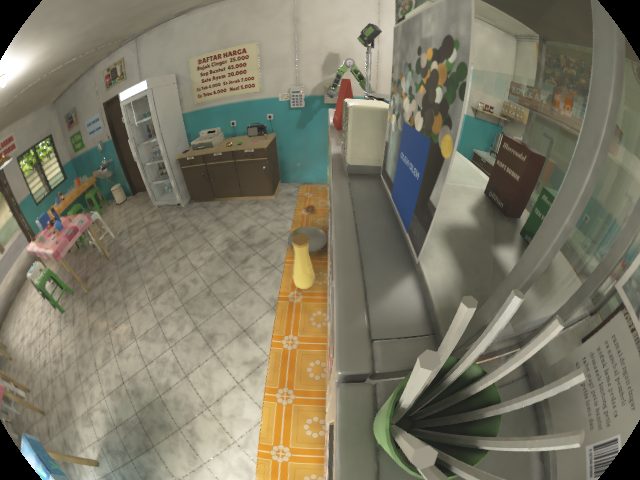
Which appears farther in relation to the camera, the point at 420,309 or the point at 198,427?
the point at 198,427

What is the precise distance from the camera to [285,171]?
3.136m

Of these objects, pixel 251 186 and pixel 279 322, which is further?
pixel 251 186

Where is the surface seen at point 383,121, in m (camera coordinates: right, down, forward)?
(0.119, -0.221, 0.361)

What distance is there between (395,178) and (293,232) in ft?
2.825

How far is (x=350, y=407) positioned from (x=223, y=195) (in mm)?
3075

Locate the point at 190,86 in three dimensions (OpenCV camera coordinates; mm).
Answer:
(-1798, -2131, 2178)

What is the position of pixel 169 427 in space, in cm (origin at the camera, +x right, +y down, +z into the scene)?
(-103.7, 129.2, 87.1)

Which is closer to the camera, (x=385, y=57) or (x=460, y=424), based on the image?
(x=460, y=424)

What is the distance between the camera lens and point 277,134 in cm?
275.2

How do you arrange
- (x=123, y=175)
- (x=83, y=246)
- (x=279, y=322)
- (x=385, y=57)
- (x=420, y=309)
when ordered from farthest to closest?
(x=123, y=175) → (x=83, y=246) → (x=385, y=57) → (x=279, y=322) → (x=420, y=309)

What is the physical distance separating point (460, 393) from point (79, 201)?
675.1cm

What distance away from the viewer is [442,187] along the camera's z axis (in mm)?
182

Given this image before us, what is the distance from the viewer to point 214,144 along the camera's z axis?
2.415m

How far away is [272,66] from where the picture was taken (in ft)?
6.931

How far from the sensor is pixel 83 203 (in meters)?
3.176

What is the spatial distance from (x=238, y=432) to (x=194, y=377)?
51.5 cm

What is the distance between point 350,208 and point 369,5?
9.890ft

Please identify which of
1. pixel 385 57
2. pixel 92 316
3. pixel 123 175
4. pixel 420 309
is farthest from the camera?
pixel 123 175

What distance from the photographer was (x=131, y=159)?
2917 mm

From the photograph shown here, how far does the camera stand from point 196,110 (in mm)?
2433

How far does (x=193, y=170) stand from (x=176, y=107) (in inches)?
40.03

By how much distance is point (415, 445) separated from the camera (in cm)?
3.7
